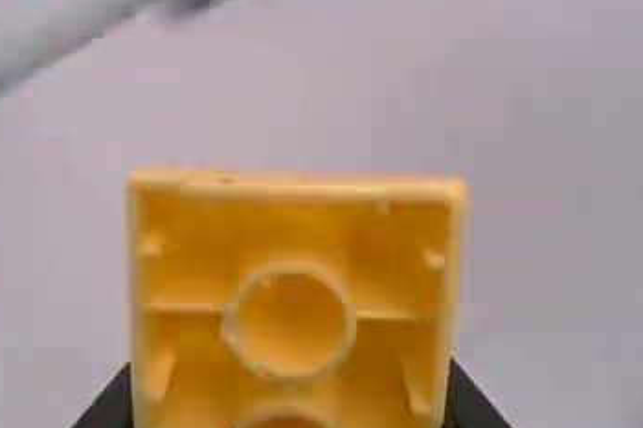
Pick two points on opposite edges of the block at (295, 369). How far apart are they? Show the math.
Actual size: about 3.3 cm
Opposite edges: (133, 369), (447, 369)
Size in pixels = 447 - 133 = 314 px
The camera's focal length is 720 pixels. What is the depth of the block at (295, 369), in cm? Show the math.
Depth = focal length * actual size / size in pixels = 720 * 3.3 / 314 = 7.6 cm
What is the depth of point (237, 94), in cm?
45.7
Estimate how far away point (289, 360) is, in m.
0.073
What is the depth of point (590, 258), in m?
0.365
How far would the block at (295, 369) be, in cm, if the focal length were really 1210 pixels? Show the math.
Depth = focal length * actual size / size in pixels = 1210 * 3.3 / 314 = 12.7 cm
